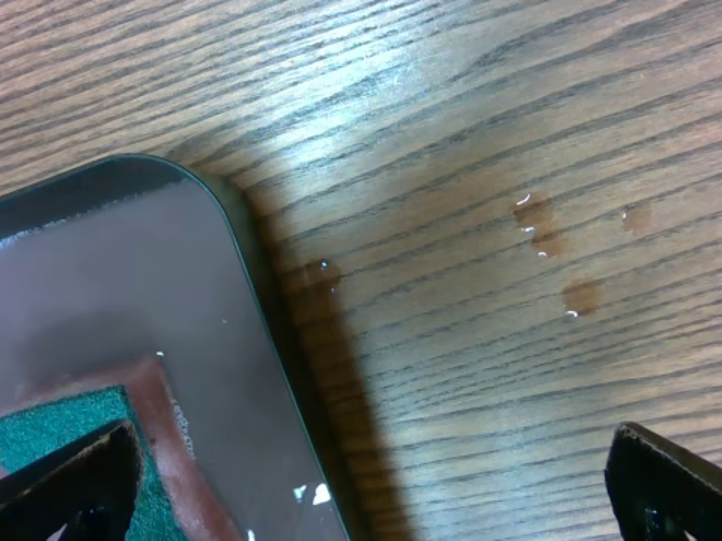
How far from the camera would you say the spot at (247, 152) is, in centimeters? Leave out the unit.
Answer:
16.3
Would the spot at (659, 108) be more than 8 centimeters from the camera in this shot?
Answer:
Yes
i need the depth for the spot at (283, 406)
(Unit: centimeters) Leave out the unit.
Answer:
18.2
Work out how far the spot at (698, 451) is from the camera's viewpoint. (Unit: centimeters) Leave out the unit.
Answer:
17.6
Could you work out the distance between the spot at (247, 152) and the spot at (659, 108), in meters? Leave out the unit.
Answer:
0.132
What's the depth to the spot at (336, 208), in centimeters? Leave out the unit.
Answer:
16.5
